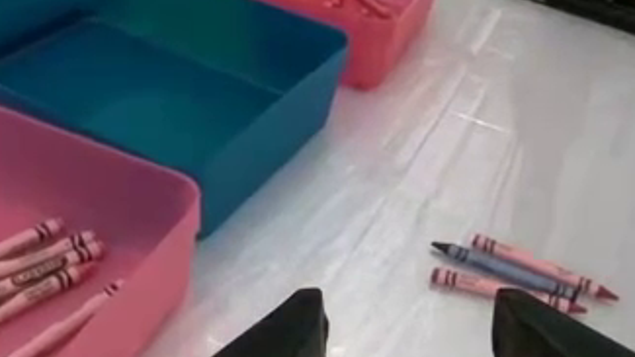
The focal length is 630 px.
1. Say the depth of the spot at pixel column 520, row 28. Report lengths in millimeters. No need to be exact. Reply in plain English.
About 678 mm from the camera.
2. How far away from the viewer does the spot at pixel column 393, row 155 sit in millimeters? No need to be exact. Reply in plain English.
It's 471 mm away.
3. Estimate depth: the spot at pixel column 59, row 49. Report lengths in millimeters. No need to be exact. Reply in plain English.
Roughly 532 mm.
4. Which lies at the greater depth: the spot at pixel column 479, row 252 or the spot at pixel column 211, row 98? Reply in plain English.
The spot at pixel column 211, row 98.
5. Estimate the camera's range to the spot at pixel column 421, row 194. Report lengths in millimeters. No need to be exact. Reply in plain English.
439 mm from the camera.
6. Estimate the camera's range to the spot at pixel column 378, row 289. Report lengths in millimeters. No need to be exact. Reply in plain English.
I'd say 366 mm.
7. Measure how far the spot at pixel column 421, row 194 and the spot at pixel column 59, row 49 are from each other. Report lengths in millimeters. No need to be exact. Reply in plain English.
319 mm
